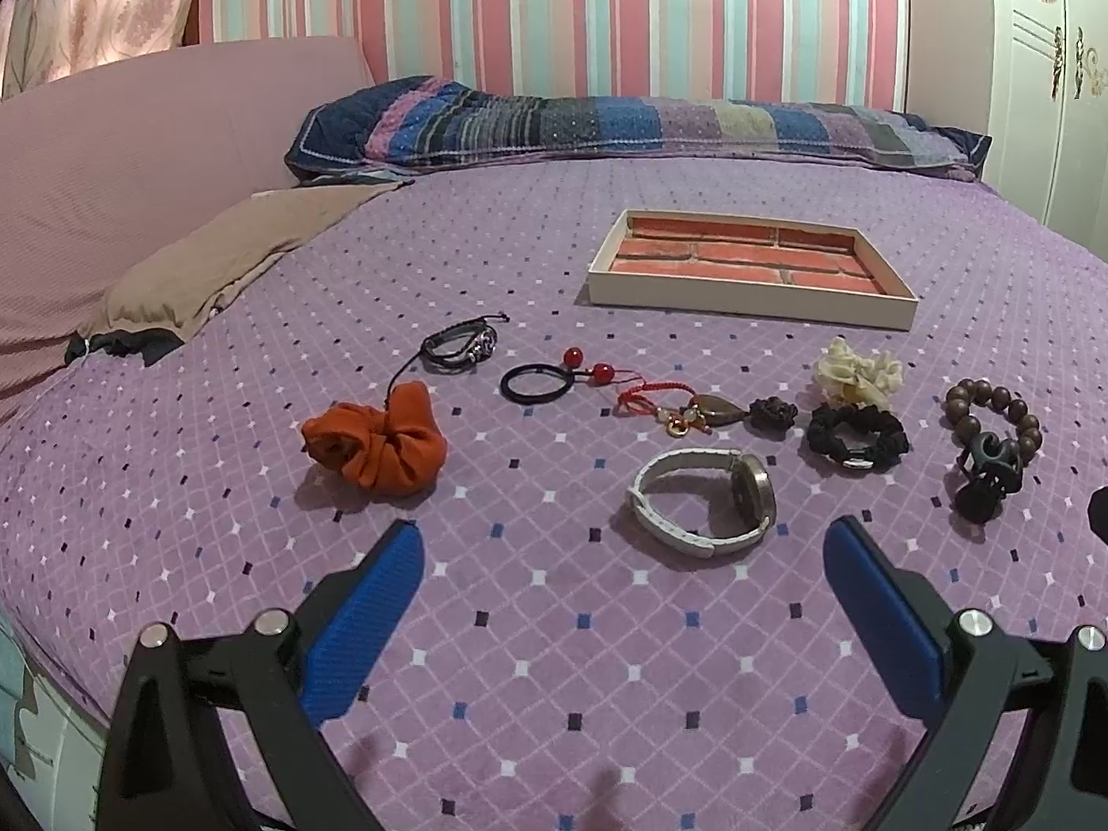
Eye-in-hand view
If this photo were rotated 180 degrees, which side would the wristwatch be on, left or right?
left
Measuring horizontal pixel position from the image's left edge, is the wristwatch farther from that edge than the orange scrunchie?
yes
